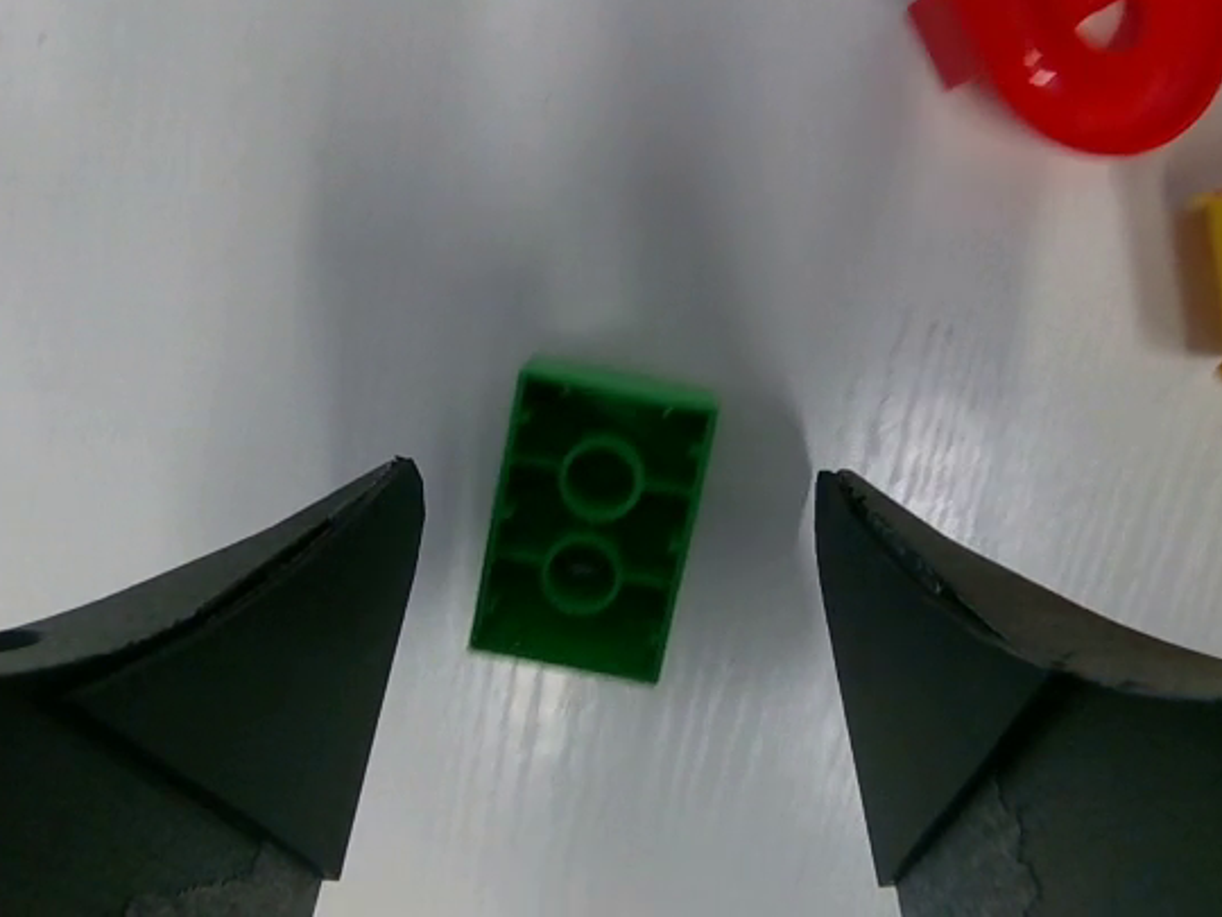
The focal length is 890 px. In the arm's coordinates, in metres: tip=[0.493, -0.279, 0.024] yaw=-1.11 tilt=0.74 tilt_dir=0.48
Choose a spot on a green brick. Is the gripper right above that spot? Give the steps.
Green brick: at (591, 546)
Going straight down, the gripper lands at: (615, 484)
Offset right in the image ≈ -0.004 m
Offset up in the image ≈ -0.009 m
Image right, in the arm's axes = (cos(yaw), sin(yaw)) = (cos(-1.11), sin(-1.11)) = (0.445, -0.896)
Image up, in the arm's axes = (-sin(yaw), cos(yaw)) = (0.896, 0.445)
Move = offset right · image right + offset up · image up = -0.004 · (0.445, -0.896) + (-0.009) · (0.896, 0.445) = (-0.010, 0.000) m
Goal = tip + move = (0.493, -0.279) + (-0.010, 0.000) = (0.483, -0.279) m
Distance to move = √((-0.010)² + 0.000²) = 0.010 m
Lined up (within 0.02 m)? 0.010 < 0.02, so yes
